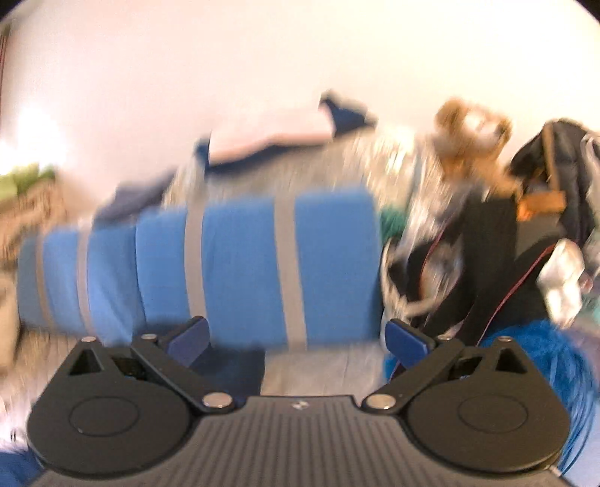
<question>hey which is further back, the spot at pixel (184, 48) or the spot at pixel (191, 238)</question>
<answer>The spot at pixel (184, 48)</answer>
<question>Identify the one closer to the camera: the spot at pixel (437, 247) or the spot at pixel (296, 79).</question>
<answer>The spot at pixel (437, 247)</answer>
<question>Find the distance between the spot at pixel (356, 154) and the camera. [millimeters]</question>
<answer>609 millimeters</answer>
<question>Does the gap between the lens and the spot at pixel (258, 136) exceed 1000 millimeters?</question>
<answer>No</answer>
